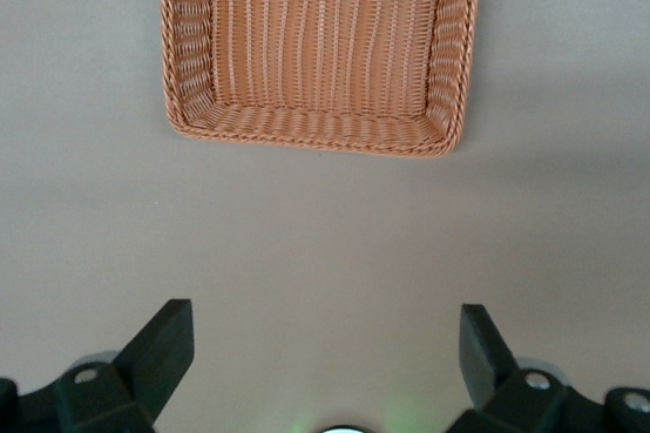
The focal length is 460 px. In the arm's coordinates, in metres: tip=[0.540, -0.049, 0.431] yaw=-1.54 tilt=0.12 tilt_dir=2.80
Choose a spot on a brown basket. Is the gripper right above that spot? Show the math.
Brown basket: pixel (319, 34)
Where the gripper would land: (360, 147)
Offset right in the picture ≈ -0.048 m
Offset up in the picture ≈ 0.132 m
Picture right, in the arm's axes = (cos(yaw), sin(yaw)) = (cos(-1.54), sin(-1.54)) = (0.031, -1.000)
Picture up, in the arm's axes = (-sin(yaw), cos(yaw)) = (1.000, 0.031)
Move = offset right × picture right + offset up × picture up = -0.048 × (0.031, -1.000) + 0.132 × (1.000, 0.031) = (0.131, 0.052) m
Goal = tip + move = (0.540, -0.049) + (0.131, 0.052) = (0.671, 0.003) m
Length of the move = √(0.131² + 0.052²) = 0.141 m
Lined up (within 0.02 m)? 0.141 ≥ 0.02, so no
